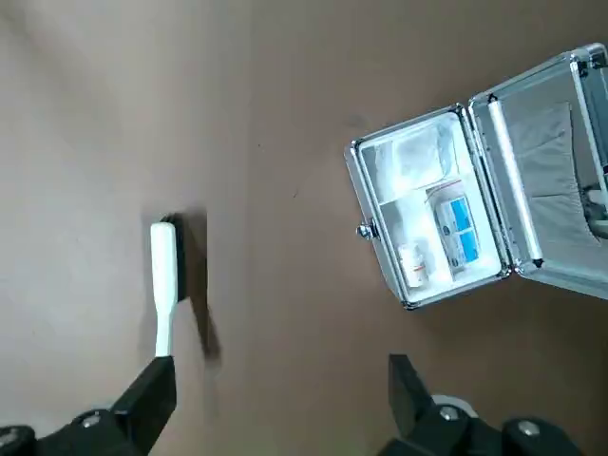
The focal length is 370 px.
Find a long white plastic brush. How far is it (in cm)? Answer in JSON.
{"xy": [163, 237], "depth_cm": 57.9}
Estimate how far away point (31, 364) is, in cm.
64.9
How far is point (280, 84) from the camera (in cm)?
59.2
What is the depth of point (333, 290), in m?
0.633
